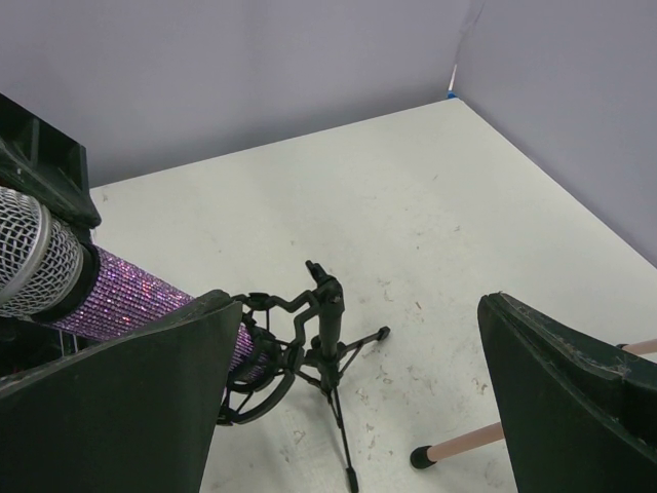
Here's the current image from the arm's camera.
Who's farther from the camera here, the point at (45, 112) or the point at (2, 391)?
The more distant is the point at (45, 112).
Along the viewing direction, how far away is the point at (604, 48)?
Roughly 589 millimetres.
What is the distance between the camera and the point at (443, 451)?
I'd say 403 millimetres.
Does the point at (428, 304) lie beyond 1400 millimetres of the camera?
No.
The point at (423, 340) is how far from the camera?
About 530 millimetres from the camera.
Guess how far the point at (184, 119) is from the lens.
It's about 719 millimetres away.
